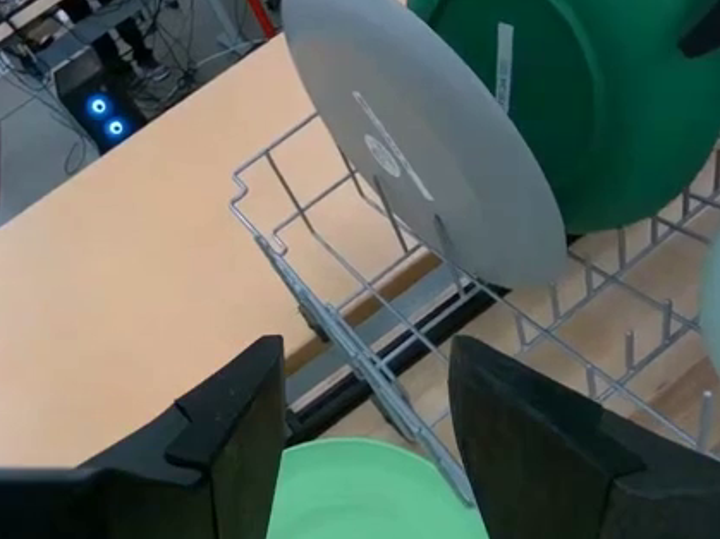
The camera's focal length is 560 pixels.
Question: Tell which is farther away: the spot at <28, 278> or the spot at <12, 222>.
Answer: The spot at <12, 222>.

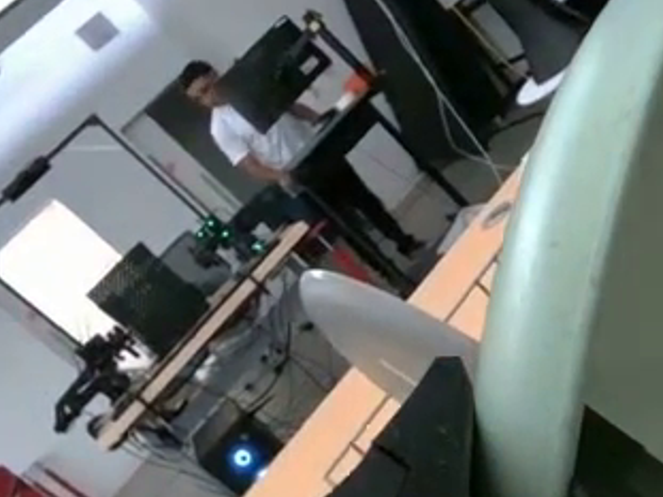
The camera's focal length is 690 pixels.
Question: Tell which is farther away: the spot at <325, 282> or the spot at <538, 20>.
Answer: The spot at <538, 20>.

